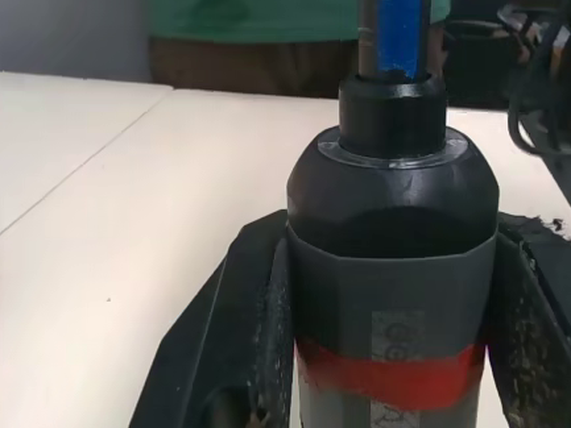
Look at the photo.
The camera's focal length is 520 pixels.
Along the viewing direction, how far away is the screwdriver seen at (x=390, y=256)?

Somewhere near 7.0 cm.

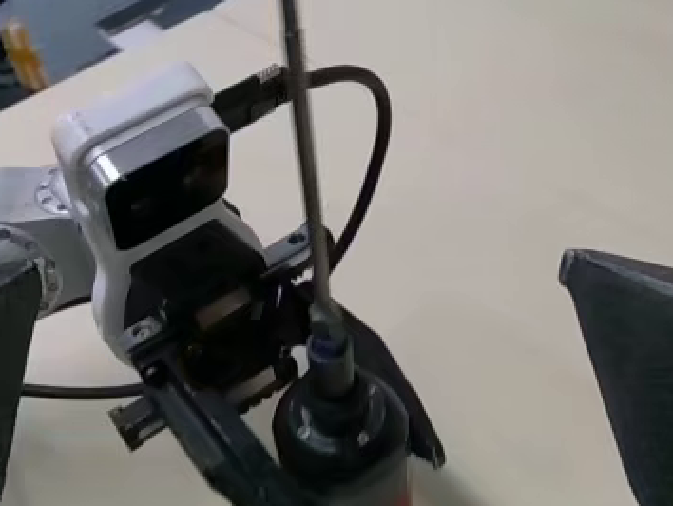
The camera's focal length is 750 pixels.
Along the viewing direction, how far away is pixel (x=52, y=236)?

Somewhere near 29.0 cm.

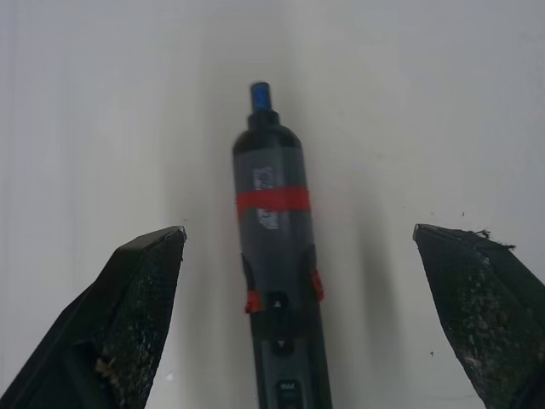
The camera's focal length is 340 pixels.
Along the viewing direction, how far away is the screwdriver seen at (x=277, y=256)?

Somewhere near 14.2 cm.

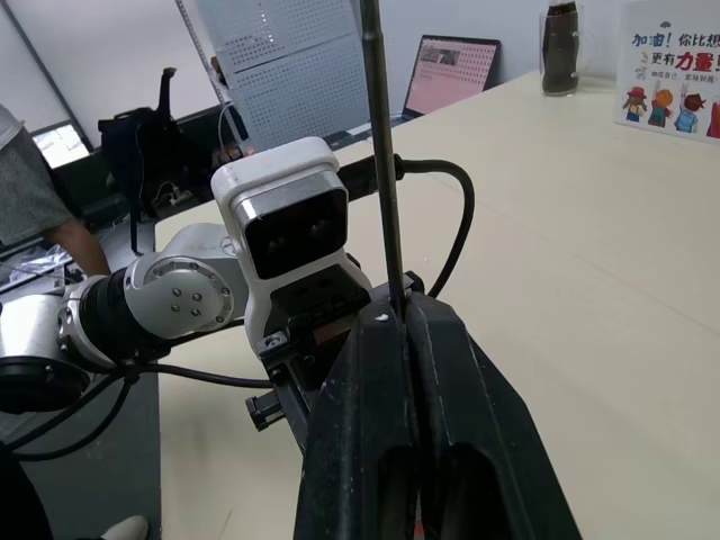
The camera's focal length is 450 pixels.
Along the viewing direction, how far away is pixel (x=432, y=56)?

Somewhere near 111.3 cm.

